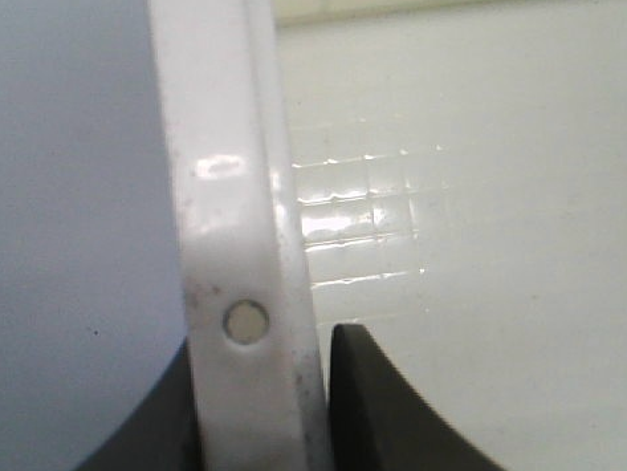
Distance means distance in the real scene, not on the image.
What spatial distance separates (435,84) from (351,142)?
0.157 ft

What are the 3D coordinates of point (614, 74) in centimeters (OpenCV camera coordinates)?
(14.5, -7.8, 32.4)

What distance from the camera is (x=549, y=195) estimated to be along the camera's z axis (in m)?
0.315

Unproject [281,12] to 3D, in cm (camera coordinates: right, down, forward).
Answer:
(-1.6, -10.9, 31.6)

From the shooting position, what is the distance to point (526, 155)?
1.038 feet

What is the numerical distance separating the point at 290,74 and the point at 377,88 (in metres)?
0.049

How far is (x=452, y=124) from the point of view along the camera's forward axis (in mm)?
314

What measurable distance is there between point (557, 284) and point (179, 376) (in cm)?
25.4

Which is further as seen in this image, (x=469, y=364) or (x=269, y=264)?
(x=469, y=364)

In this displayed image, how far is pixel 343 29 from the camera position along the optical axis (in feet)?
1.035

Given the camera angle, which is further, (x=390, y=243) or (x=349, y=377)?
(x=390, y=243)

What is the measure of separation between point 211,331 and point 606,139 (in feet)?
0.936

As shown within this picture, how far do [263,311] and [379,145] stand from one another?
23.1cm

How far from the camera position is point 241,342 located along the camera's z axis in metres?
0.088

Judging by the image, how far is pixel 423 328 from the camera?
309 millimetres

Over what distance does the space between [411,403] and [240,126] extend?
0.044m

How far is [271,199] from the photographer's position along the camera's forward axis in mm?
88

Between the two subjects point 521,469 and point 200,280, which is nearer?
point 200,280

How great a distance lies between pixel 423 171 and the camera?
310mm

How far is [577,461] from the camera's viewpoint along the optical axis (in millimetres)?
301

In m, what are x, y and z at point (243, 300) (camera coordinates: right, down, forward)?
(-0.009, 0.009, 0.087)
